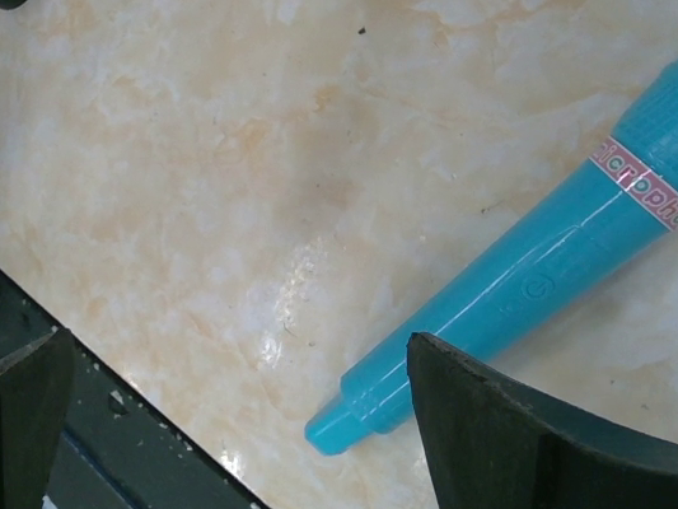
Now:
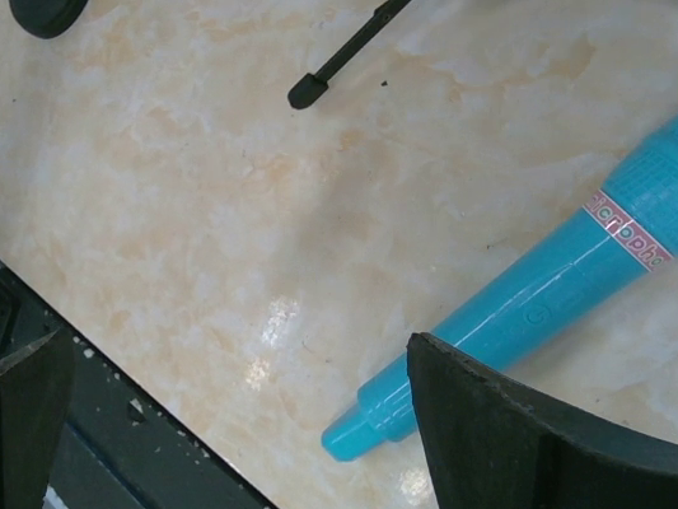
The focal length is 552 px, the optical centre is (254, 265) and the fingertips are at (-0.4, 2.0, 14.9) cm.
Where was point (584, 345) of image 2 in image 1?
[595, 319]
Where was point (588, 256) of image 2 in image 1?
[597, 216]
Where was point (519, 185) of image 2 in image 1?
[516, 137]
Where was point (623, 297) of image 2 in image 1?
[640, 261]
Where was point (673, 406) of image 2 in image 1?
out of view
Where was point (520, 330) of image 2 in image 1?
[519, 305]
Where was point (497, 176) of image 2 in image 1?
[492, 128]
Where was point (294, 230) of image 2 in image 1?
[270, 203]
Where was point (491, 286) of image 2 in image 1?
[486, 256]
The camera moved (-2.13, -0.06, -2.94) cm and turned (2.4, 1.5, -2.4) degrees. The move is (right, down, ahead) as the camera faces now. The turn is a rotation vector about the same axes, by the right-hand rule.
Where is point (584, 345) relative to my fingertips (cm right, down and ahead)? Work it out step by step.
In image 1: (595, 319)
Lens distortion: small
Corrected for the turn = (595, 319) rotated by (-2.4, -1.5, 2.4) degrees = (574, 355)
Disparity in x = 574 - 584 = -10 px
Pixels from centre = 574 - 254 = 320 px
Depth = (focal length * move right - pixels from centre * move ahead) / disparity = (552 * (-2.13) - 320 * (-2.94)) / (-10) = (-1175.76 - (-940.8)) / (-10) = -234.96 / (-10) = 23.5 cm
Right of the camera = (x - centre x) * depth / focal length = (584 - 254) * 23.5 / 552 = 14.0 cm
Down from the camera = (y - centre y) * depth / focal length = (345 - 265) * 23.5 / 552 = 3.4 cm
From the fingertips = (right, down, depth) - fingertips = (14.0, 3.4, 23.5) - (-0.4, 2.0, 14.9) = (14.4, 1.4, 8.6) cm
Between the fingers? no
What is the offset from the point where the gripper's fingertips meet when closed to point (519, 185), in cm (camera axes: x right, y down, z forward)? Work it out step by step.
In image 1: (516, 137)
Lens distortion: small
Corrected for the turn = (516, 137) rotated by (-2.4, -1.5, 2.4) degrees = (501, 173)
Disparity in x = 501 - 519 = -18 px
Pixels from centre = 501 - 254 = 247 px
Depth = (focal length * move right - pixels from centre * move ahead) / disparity = (552 * (-2.13) - 247 * (-2.94)) / (-18) = (-1175.76 - (-726.18)) / (-18) = -449.58 / (-18) = 25.0 cm
Right of the camera = (x - centre x) * depth / focal length = (519 - 254) * 25.0 / 552 = 12.0 cm
Down from the camera = (y - centre y) * depth / focal length = (185 - 265) * 25.0 / 552 = -3.6 cm
From the fingertips = (right, down, depth) - fingertips = (12.0, -3.6, 25.0) - (-0.4, 2.0, 14.9) = (12.4, -5.6, 10.1) cm
Between the fingers? no
